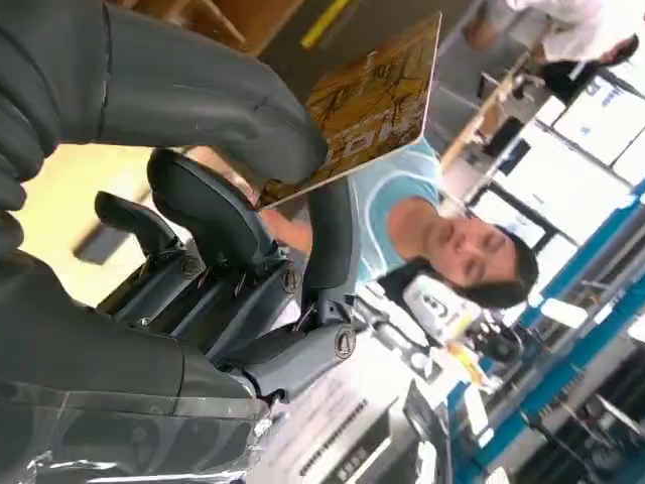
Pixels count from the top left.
### The surface at (457, 347) further away than the surface at (483, 31)?
No.

### Please compute the straight-line distance between the surface at (483, 31) and the surface at (457, 347). No need to be exact. Reply in plain English.
Approximately 1.9 meters.

### Let me check the distance from the surface at (93, 268) to the surface at (418, 273). No need to be exact. Reply in plain English.
They're about 1.8 meters apart.

### Nearer to camera: the surface at (605, 339), or the surface at (418, 273)? Reply in plain English.
That would be the surface at (418, 273).

### The surface at (93, 268) nearer to the lens than the surface at (414, 224)?
Yes.

### Estimate how far from the lens the surface at (631, 454) is. No need to be exact. Reply in plain English.
Estimated at 1.9 meters.

### Find the real distance, not the image one, between the surface at (605, 339) and the surface at (631, 454). No need to be exact. Reply in plain English.
Straight line: 2.6 meters.

